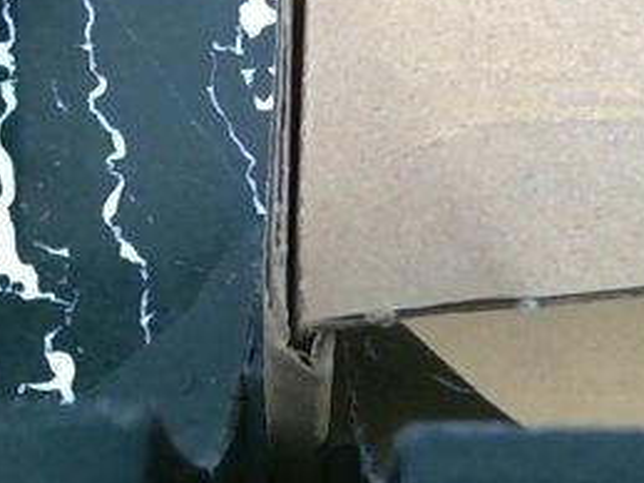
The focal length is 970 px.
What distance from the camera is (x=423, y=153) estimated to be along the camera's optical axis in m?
0.089

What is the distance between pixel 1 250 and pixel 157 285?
0.049 m

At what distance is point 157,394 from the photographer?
8.5 cm

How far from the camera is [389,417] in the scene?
81 mm

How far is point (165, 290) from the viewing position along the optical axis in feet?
0.945

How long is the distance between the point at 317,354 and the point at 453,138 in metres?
0.024

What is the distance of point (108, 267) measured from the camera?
290 mm

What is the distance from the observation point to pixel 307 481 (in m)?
0.084

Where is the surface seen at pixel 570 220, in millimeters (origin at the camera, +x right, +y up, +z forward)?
(22, 2, 85)

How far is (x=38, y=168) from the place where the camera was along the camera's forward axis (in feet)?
0.990

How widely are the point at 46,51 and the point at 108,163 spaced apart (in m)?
0.048

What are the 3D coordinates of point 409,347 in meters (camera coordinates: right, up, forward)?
(0.009, -0.010, 0.099)

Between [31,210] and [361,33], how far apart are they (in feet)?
0.721

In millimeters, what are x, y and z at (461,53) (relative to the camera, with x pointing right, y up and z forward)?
(14, 19, 96)

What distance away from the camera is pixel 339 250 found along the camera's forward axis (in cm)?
8.2

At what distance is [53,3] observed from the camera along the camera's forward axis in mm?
322

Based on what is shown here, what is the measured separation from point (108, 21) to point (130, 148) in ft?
0.160

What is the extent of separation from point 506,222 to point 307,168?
0.018 metres
